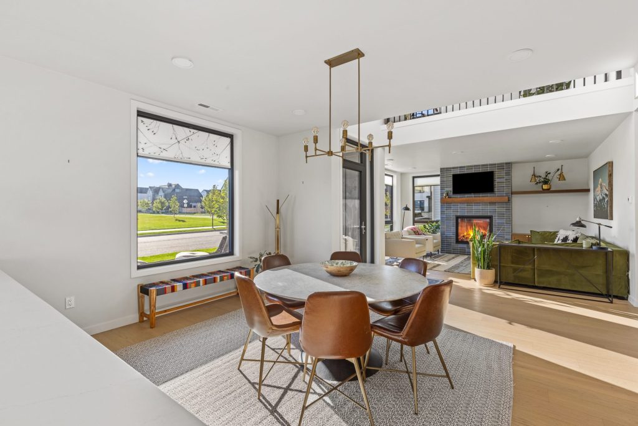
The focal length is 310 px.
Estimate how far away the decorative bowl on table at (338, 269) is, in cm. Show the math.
Opposite edges: (322, 266), (357, 266)
True size ≈ 29.9 cm
Size in the image = 357 - 322 = 35 px
Depth = focal length × true size / size in the image = 310 × 29.9 / 35 = 264.8 cm
